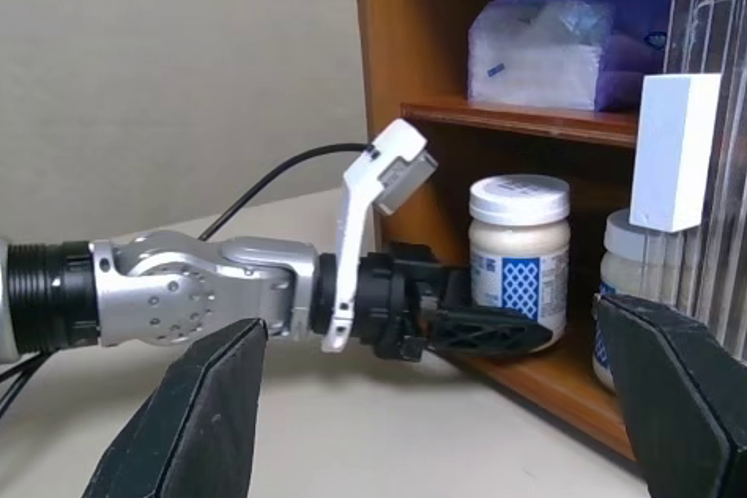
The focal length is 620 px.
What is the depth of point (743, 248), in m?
0.22
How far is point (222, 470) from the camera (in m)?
0.09
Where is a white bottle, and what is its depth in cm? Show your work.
Location: (520, 234)
Edges: (471, 261), (566, 261)
Apparent span = 566 - 471 = 95 px
Physical span ≈ 4.8 cm
Depth = focal length * physical span / apparent span = 620 * 4.8 / 95 = 31.3 cm
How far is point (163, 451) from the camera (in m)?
0.07
